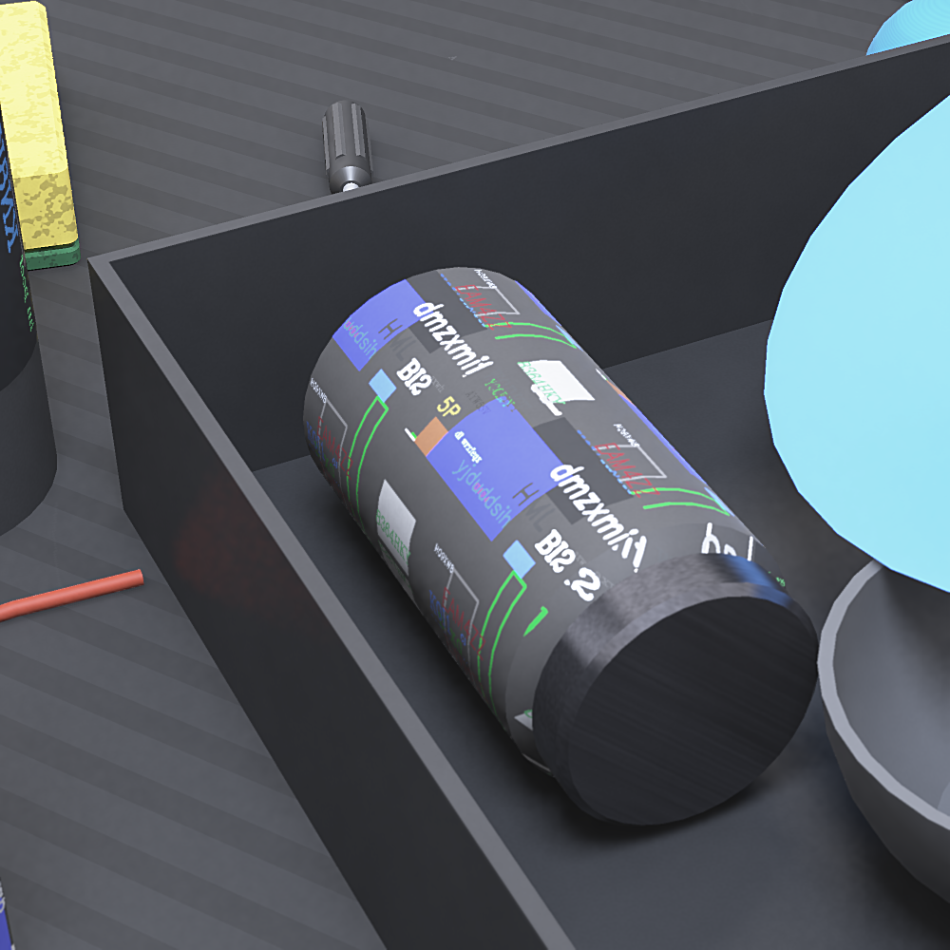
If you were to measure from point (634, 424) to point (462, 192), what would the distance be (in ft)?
0.346

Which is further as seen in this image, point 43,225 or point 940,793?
point 43,225

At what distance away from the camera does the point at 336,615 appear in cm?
51.5

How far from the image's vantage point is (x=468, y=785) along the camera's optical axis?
0.580 meters

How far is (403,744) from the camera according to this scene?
48.9cm

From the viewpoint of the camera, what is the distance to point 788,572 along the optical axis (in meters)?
0.636

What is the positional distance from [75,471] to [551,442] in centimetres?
16.9

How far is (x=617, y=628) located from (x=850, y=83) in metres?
0.225

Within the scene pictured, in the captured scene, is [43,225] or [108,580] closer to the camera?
[108,580]

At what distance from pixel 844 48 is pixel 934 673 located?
1.118 feet

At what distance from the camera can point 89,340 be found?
2.415 feet

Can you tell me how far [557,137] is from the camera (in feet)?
2.187

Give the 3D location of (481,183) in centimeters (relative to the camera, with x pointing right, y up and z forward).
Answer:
(0.2, 7.3, 66.0)

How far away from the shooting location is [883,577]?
0.559 m

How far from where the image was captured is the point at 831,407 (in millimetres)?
605

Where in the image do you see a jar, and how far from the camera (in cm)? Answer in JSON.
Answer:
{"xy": [560, 548], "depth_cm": 54.4}

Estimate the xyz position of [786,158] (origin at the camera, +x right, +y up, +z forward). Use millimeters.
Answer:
(82, 84, 698)

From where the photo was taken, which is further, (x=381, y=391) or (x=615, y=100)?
(x=615, y=100)
